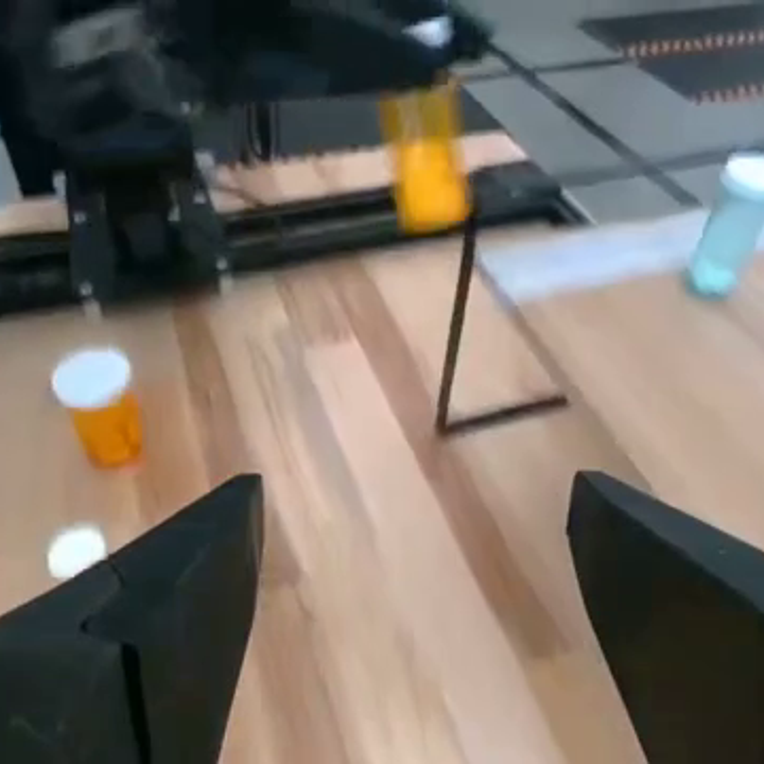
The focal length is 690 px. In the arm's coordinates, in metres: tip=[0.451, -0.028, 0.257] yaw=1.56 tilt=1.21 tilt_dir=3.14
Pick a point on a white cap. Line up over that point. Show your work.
White cap: pixel (94, 372)
Where the gripper would land: below the picture
Offset right in the picture ≈ -0.171 m
Offset up in the picture ≈ 0.241 m
Picture right, in the arm's axes = (cos(yaw), sin(yaw)) = (cos(1.56), sin(1.56)) = (0.011, 1.000)
Picture up, in the arm's axes = (-sin(yaw), cos(yaw)) = (-1.000, 0.011)
Move = offset right × picture right + offset up × picture up = -0.171 × (0.011, 1.000) + 0.241 × (-1.000, 0.011) = (-0.243, -0.168) m
New position = tip + move = (0.451, -0.028) + (-0.243, -0.168) = (0.208, -0.196) m
Distance to move = √((-0.243)² + (-0.168)²) = 0.295 m
Lined up before moving (within 0.02 m)? 0.295 ≥ 0.02, so no
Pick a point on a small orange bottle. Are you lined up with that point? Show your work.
Small orange bottle: pixel (419, 115)
Where the gripper would land: below the picture
Offset right in the picture ≈ 0.009 m
Offset up in the picture ≈ 0.152 m
Picture right, in the arm's axes = (cos(yaw), sin(yaw)) = (cos(1.56), sin(1.56)) = (0.011, 1.000)
Picture up, in the arm's axes = (-sin(yaw), cos(yaw)) = (-1.000, 0.011)
Move = offset right × picture right + offset up × picture up = 0.009 × (0.011, 1.000) + 0.152 × (-1.000, 0.011) = (-0.152, 0.011) m
New position = tip + move = (0.451, -0.028) + (-0.152, 0.011) = (0.299, -0.017) m
Distance to move = √((-0.152)² + 0.011²) = 0.152 m
Lined up (within 0.02 m)? 0.152 ≥ 0.02, so no
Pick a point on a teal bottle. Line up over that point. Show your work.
Teal bottle: pixel (754, 183)
Where the gripper would land: below the picture
Offset right in the picture ≈ 0.162 m
Offset up in the picture ≈ 0.212 m
Picture right, in the arm's axes = (cos(yaw), sin(yaw)) = (cos(1.56), sin(1.56)) = (0.011, 1.000)
Picture up, in the arm's axes = (-sin(yaw), cos(yaw)) = (-1.000, 0.011)
Move = offset right × picture right + offset up × picture up = 0.162 × (0.011, 1.000) + 0.212 × (-1.000, 0.011) = (-0.210, 0.164) m
New position = tip + move = (0.451, -0.028) + (-0.210, 0.164) = (0.241, 0.136) m
Distance to move = √((-0.210)² + 0.164²) = 0.266 m
Lined up before moving (within 0.02 m)? 0.266 ≥ 0.02, so no
